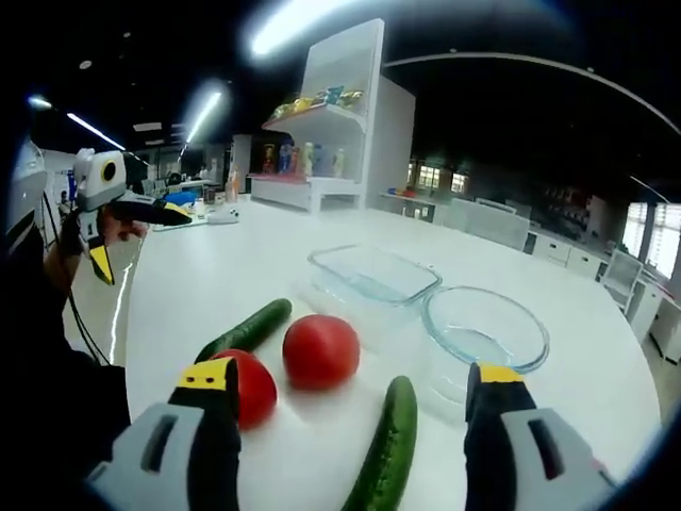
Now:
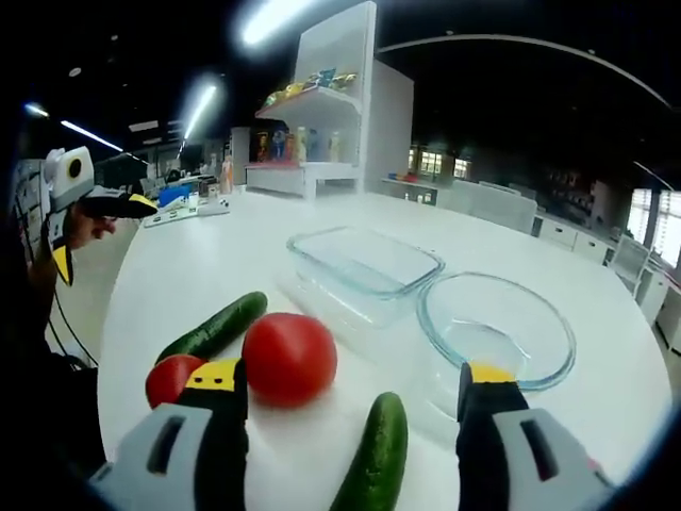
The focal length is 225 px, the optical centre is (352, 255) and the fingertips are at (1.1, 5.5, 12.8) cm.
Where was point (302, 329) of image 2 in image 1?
[333, 327]
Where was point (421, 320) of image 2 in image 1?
[426, 324]
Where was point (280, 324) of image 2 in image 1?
[315, 323]
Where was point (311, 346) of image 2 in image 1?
[340, 340]
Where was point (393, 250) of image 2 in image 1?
[397, 267]
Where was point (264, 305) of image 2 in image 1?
[289, 310]
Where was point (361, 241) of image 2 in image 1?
[369, 257]
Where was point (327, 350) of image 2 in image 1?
[352, 344]
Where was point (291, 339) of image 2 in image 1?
[324, 334]
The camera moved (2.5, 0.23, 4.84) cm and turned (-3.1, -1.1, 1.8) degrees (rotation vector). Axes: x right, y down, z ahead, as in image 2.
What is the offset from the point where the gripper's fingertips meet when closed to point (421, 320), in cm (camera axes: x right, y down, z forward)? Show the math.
In image 1: (426, 324)
Lens distortion: small
Without the rotation = (426, 324) rotated by (3.1, 1.1, -1.8) degrees = (432, 309)
Shift in x = 432 - 421 = 11 px
Pixels from centre = 432 - 352 = 80 px
Depth = (focal length * move right - pixels from centre * move ahead) / shift = (225 * 2.5 - 80 * 4.84) / 11 = (562.5 - 387.2) / 11 = 175.3 / 11 = 15.9 cm
Right of the camera ~ 5.2 cm
Down from the camera ~ 4.9 cm
From the fingertips = (right, down, depth) - fingertips = (5.2, 4.9, 15.9) - (1.1, 5.5, 12.8) = (4.1, -0.6, 3.1) cm
Between the fingers? no
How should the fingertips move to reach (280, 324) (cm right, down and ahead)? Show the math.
In image 1: (315, 323)
Lens distortion: too large to triangulate
Depth by eye ~ 14.2 cm
Right of the camera ~ -4.9 cm
Down from the camera ~ 4.7 cm
From the fingertips = (right, down, depth) - fingertips = (-4.9, 4.7, 14.2) - (1.1, 5.5, 12.8) = (-6.0, -0.8, 1.4) cm
Between the fingers? no
